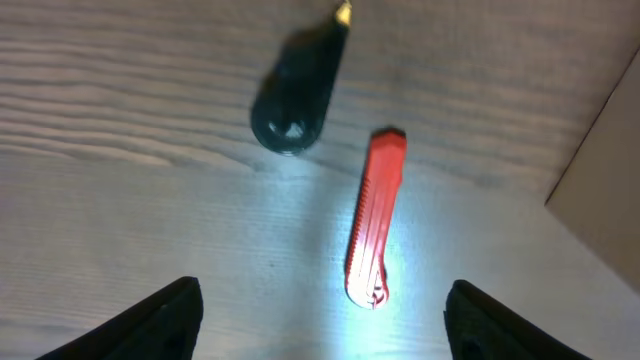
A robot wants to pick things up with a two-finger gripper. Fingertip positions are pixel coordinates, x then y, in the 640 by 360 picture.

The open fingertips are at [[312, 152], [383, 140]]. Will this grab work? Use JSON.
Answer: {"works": false, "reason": "finger_hits_object"}

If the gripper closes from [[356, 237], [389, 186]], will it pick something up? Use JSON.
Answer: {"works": false, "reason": "too_narrow"}

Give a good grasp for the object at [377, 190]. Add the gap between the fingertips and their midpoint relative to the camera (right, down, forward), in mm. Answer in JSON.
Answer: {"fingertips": [[338, 222], [402, 225]], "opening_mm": 49, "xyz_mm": [37, 34, 247]}

